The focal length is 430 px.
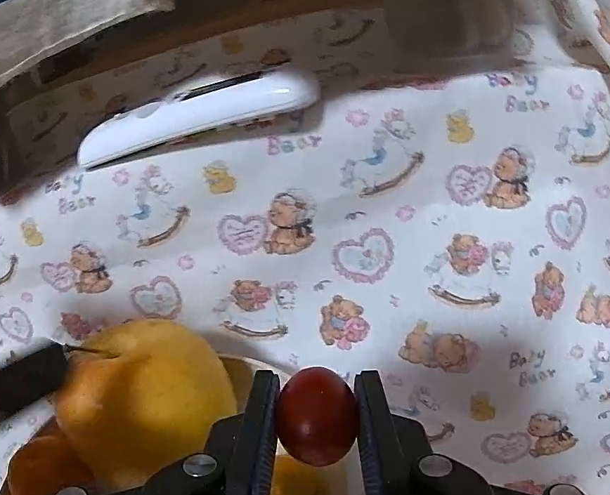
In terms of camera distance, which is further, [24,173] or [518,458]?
[24,173]

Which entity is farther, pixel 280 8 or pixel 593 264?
pixel 280 8

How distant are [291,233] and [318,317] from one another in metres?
0.058

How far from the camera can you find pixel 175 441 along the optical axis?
162mm

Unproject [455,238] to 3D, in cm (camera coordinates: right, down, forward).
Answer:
(8.8, -0.6, 24.1)

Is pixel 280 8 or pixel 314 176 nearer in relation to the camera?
pixel 314 176

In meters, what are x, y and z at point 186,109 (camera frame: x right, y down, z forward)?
(-0.059, -0.069, 0.203)

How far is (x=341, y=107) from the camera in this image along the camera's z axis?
0.213 metres

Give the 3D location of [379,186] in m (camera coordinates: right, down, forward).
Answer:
(0.041, -0.034, 0.233)

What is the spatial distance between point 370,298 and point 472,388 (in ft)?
0.275

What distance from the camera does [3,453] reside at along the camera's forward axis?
232 millimetres

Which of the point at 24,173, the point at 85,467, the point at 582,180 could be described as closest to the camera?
the point at 85,467

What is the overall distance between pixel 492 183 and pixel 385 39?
13.7 centimetres

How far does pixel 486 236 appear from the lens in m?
0.236

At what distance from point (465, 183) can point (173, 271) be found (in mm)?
181

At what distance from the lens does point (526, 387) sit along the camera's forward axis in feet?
0.757

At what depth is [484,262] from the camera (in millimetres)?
238

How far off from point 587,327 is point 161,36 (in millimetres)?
400

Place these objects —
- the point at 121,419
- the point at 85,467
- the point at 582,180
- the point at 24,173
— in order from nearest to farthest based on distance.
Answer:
the point at 121,419
the point at 85,467
the point at 582,180
the point at 24,173

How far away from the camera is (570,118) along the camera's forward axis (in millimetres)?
210

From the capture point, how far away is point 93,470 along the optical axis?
16.5 centimetres

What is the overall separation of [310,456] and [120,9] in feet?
0.878

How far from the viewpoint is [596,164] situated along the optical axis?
21.8cm
